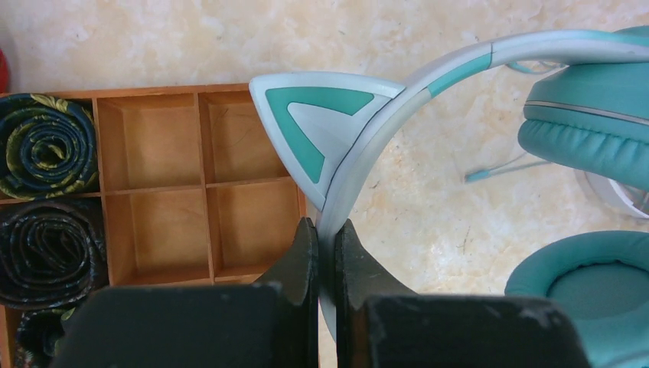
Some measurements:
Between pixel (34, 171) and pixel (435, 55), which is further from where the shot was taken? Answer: Pixel (435, 55).
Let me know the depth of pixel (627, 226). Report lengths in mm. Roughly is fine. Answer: 398 millimeters.
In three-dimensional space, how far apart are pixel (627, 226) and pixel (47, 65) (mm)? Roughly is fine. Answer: 664 millimeters.
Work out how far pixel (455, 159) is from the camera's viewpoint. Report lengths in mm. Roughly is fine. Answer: 371 millimeters.
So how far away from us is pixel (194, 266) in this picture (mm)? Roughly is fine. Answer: 331 millimeters.
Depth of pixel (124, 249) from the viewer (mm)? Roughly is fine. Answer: 303 millimeters.
